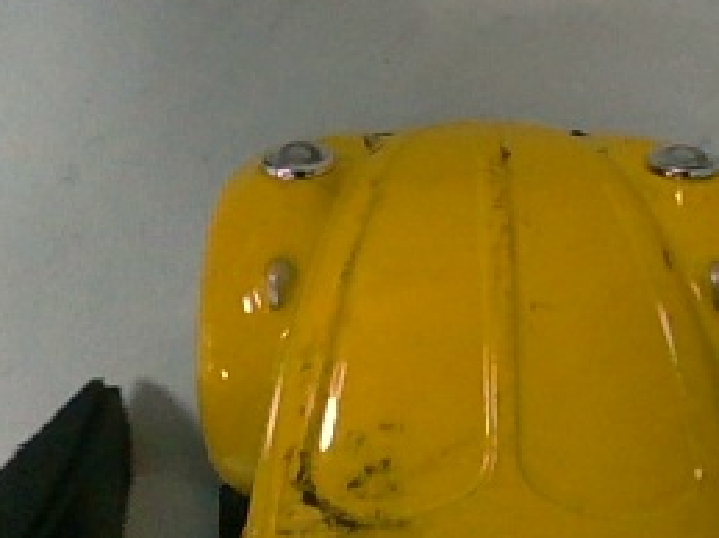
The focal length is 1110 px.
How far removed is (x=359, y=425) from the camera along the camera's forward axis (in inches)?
3.06

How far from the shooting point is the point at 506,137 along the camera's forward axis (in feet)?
0.29

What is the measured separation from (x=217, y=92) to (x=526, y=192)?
1.41 inches

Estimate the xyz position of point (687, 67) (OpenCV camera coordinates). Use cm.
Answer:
(3.2, -2.0, 10.8)

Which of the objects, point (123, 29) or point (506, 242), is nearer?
point (506, 242)

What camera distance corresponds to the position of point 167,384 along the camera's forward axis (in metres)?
0.10

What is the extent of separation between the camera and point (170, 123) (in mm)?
106

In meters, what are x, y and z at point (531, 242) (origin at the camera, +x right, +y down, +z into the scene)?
(0.013, -0.002, 0.082)

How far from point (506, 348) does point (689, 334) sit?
15 mm

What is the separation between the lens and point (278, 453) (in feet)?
0.26

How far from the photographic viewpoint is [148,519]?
0.336ft

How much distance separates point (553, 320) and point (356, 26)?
0.04 m

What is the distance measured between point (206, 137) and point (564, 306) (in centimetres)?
4.2

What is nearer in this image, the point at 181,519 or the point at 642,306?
the point at 642,306

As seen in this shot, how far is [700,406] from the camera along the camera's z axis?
0.08 m

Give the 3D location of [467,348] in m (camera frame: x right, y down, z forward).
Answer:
(0.008, 0.005, 0.079)

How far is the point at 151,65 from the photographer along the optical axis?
4.15 inches

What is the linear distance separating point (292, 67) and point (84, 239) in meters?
0.03

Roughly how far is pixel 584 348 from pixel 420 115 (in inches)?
1.36

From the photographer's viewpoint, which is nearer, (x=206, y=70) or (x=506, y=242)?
(x=506, y=242)

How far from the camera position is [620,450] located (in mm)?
78
